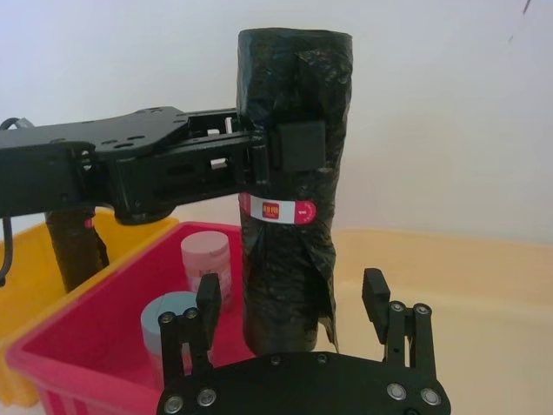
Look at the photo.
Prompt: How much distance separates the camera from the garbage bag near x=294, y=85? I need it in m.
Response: Maybe 0.119 metres.

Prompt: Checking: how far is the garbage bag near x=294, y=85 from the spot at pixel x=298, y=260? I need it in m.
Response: About 0.072 metres apart.

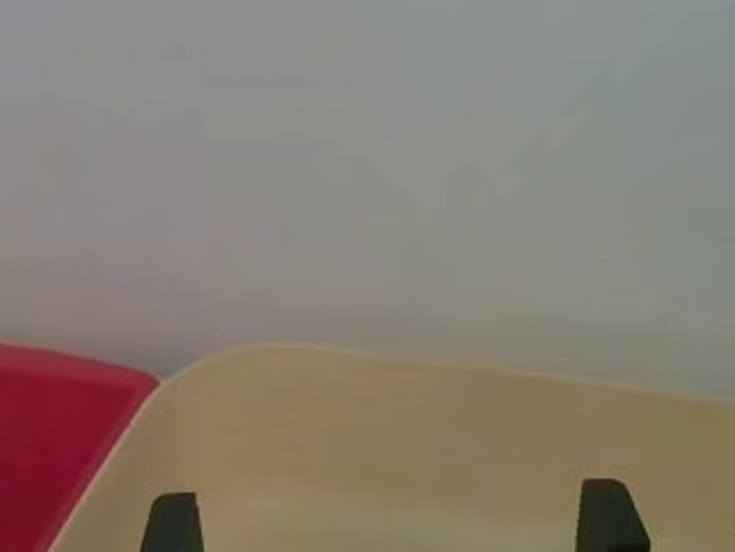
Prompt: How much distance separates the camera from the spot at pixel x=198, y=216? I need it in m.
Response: Maybe 0.402 metres.

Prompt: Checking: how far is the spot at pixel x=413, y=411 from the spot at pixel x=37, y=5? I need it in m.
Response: About 0.220 metres apart.

